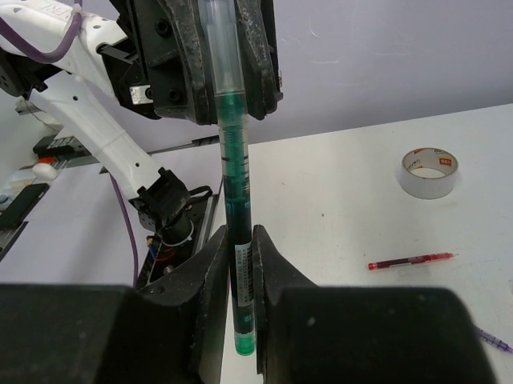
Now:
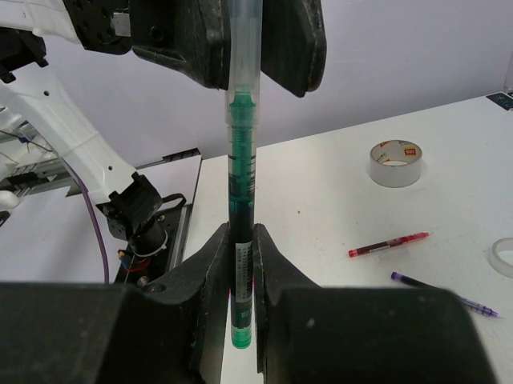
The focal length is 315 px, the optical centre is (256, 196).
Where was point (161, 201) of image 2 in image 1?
[188, 194]
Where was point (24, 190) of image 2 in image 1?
[62, 162]
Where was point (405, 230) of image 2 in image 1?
[430, 247]
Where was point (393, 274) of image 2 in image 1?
hidden
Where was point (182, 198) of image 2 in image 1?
[208, 190]
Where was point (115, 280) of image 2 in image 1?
[142, 268]
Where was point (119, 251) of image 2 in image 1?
[148, 238]
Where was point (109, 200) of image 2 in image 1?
[138, 195]
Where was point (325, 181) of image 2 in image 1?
[353, 184]
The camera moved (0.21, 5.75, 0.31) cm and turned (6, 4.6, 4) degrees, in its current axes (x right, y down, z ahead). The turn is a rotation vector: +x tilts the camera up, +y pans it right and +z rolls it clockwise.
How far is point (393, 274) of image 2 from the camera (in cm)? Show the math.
Same point in image 1: hidden, so can't triangulate
Depth by eye ≈ 41.2 cm
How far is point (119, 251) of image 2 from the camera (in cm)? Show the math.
Same point in image 1: (148, 238)
Lens distortion: small
With the camera's turn undone = (148, 238) rotated by (-6, -4.6, -4) degrees = (121, 283)
Parallax in y = 283 − 251 = 32 px
Pixels from centre = 283 − 196 = 87 px
Depth = (focal length × move down − pixels from centre × move ahead) ÷ parallax = (315 × 5.75 − 87 × 0.31) ÷ 32 = (1811.25 − 26.97) ÷ 32 = 1784.28 ÷ 32 = 55.8 cm
